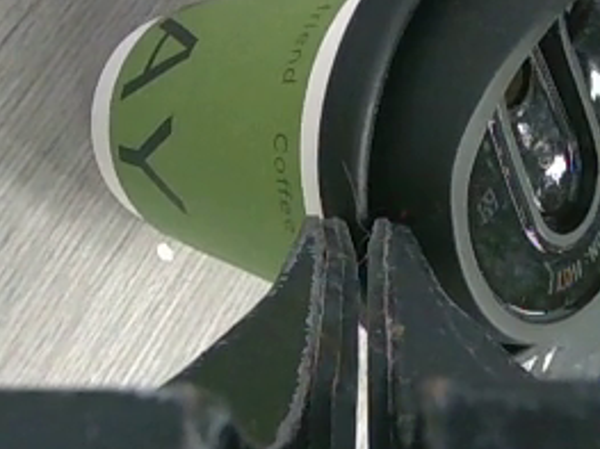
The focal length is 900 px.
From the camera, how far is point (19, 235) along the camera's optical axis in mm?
226

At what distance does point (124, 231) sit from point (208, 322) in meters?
0.04

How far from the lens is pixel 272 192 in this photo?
164 millimetres

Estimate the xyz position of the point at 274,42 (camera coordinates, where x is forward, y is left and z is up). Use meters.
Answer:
(0.168, 0.005, 0.035)

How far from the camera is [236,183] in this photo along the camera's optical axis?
0.566 ft

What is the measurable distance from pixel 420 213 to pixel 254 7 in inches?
2.63

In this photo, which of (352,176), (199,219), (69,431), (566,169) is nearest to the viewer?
(69,431)

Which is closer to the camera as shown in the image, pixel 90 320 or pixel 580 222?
pixel 580 222

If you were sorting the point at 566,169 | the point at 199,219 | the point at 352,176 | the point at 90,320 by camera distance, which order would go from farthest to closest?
the point at 90,320, the point at 199,219, the point at 566,169, the point at 352,176

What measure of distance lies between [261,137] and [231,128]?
10 millimetres

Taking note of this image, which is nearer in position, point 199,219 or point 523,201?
point 523,201

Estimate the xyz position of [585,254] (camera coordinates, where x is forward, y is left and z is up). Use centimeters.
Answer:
(17.7, -5.7, -0.6)

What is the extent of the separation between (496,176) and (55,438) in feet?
0.42

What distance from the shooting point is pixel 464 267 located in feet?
0.48

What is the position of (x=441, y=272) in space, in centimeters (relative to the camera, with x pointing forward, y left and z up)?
(14.7, -2.3, -0.8)

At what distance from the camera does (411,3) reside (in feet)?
0.48

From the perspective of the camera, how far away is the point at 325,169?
150 millimetres

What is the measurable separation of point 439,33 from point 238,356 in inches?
3.09

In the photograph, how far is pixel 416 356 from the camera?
89mm

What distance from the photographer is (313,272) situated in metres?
0.12

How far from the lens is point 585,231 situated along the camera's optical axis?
0.17 metres

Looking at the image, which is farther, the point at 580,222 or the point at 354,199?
the point at 580,222

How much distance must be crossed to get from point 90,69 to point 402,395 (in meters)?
0.18
